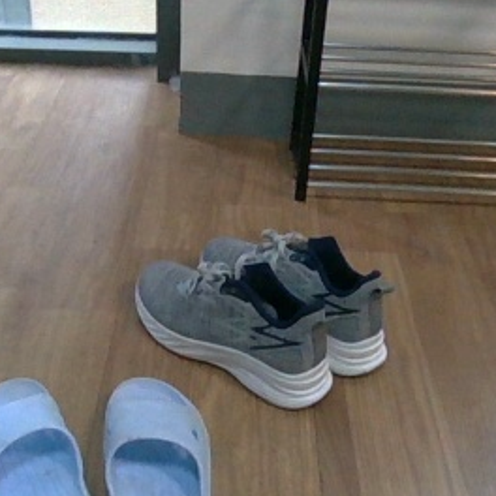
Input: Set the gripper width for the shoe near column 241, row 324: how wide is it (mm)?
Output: Approx. 120 millimeters
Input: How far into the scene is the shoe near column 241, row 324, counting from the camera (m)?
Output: Approx. 0.801 meters
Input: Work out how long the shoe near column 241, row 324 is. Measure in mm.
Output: Approx. 242 millimeters
